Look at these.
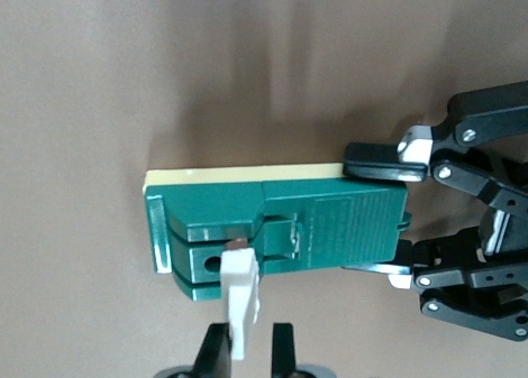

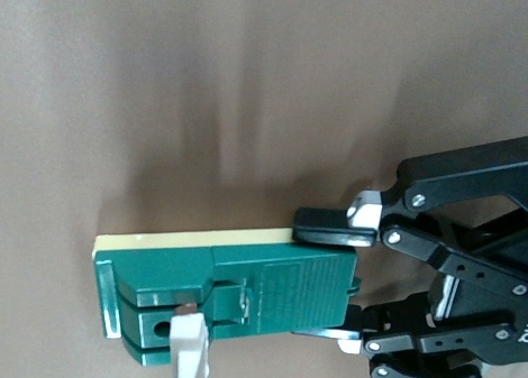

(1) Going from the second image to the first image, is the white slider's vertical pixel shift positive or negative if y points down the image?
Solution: negative
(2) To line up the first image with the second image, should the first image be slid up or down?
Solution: down
